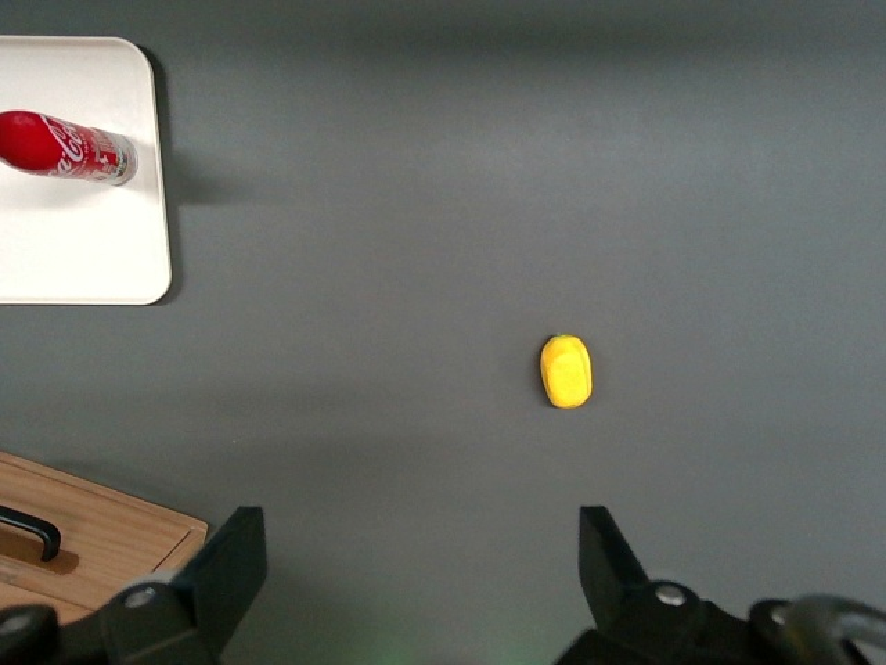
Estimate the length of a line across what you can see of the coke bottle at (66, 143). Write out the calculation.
Physical size ~ 4.8 cm
Edges: (59, 176), (72, 123)
Size in the image = sqrt((72 - 59)**2 + (176 - 123)**2) = 55 px
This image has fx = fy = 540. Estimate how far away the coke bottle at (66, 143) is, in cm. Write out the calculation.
Depth = focal length * physical size / size in the image = 540 * 4.8 / 55 = 47.1 cm
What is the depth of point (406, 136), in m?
0.543
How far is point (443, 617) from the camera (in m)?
0.651
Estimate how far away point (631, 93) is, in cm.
53.4
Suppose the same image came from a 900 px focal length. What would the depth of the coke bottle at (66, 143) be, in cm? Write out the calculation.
Depth = focal length * physical size / size in the image = 900 * 4.8 / 55 = 78.5 cm
